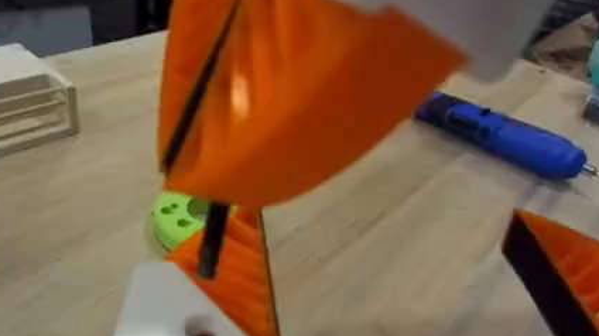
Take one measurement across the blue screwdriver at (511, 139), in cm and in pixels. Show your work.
Physical size ~ 4.3 cm
Edges: (504, 159), (519, 122)
Size in the image = sqrt((519 - 504)**2 + (159 - 122)**2) = 40 px
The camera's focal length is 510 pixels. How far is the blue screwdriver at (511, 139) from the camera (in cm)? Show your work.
Depth = focal length * physical size / size in the image = 510 * 4.3 / 40 = 54.8 cm
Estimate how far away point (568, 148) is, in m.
0.547
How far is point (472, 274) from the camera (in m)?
0.428
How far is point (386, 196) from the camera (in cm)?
50.0
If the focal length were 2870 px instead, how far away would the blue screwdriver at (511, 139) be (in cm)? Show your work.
Depth = focal length * physical size / size in the image = 2870 * 4.3 / 40 = 308.5 cm
